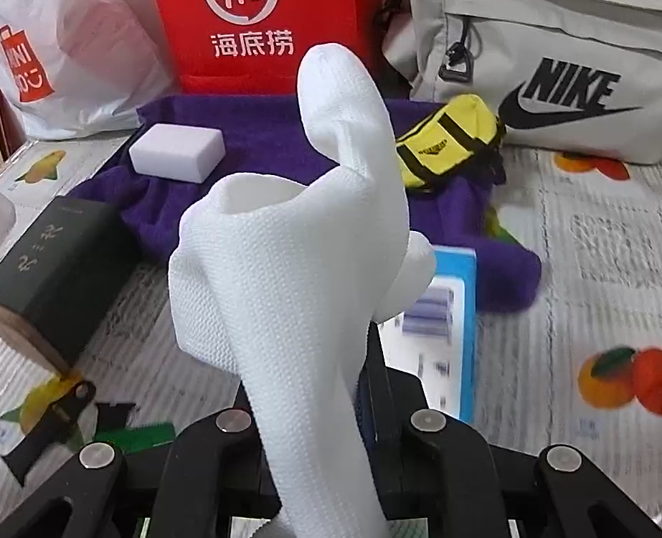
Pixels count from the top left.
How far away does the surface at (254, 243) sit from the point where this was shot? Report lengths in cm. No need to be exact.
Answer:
7
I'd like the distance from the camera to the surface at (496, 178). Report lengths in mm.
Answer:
308
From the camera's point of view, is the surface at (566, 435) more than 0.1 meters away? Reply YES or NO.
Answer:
YES
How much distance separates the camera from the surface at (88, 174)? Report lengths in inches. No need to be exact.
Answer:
17
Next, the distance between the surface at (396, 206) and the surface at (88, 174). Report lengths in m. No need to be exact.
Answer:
0.46
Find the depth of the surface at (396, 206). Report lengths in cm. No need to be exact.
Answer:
10
